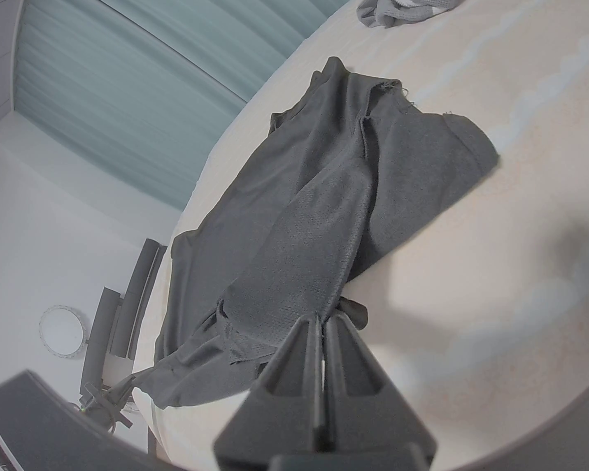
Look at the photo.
Camera-to-pixel (326,66) range?
(a) 12.6 cm
(b) 6.8 cm
(c) 23.2 cm
(c) 23.2 cm

how far away is pixel (417,37) from the camera in this shot
(a) 22.6 cm
(b) 57.3 cm
(c) 14.2 cm
(d) 36.0 cm
(c) 14.2 cm

Find the depth of pixel (159,70).
(a) 109.6 cm
(b) 24.1 cm
(c) 51.3 cm
(d) 11.3 cm
(a) 109.6 cm

Give me the depth of pixel (257,89).
(a) 251.4 cm
(b) 125.5 cm
(b) 125.5 cm

What distance separates pixel (159,70) from pixel (417,37)?
(a) 172.4 cm
(b) 324.3 cm
(a) 172.4 cm

